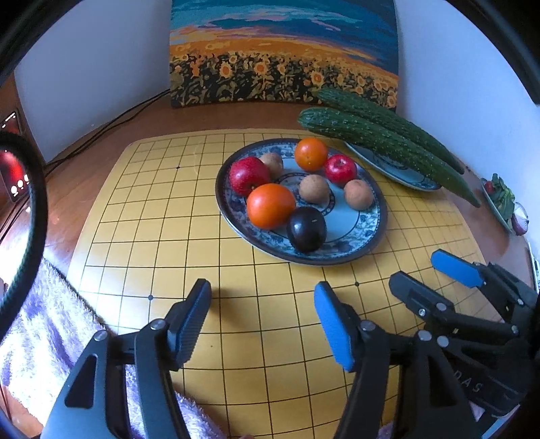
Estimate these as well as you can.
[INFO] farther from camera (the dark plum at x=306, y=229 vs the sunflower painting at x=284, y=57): the sunflower painting
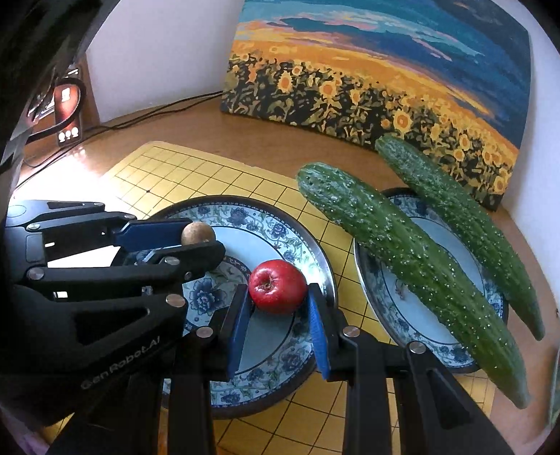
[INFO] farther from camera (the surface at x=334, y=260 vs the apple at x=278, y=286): the surface at x=334, y=260
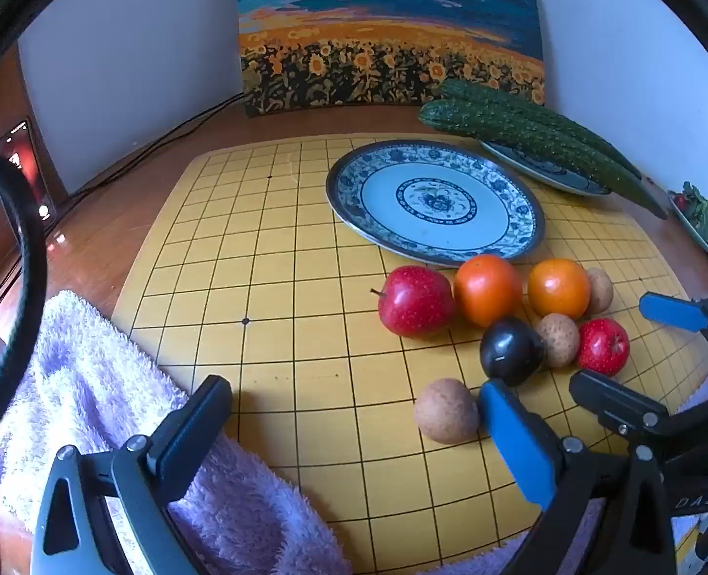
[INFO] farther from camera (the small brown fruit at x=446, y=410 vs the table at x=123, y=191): the table
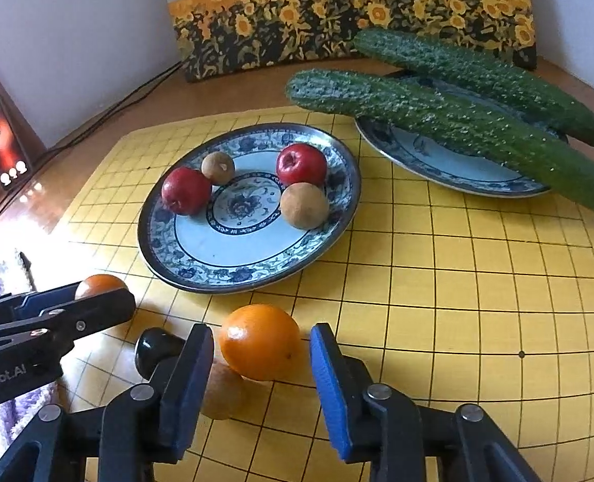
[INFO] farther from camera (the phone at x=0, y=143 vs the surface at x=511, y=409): the phone at x=0, y=143
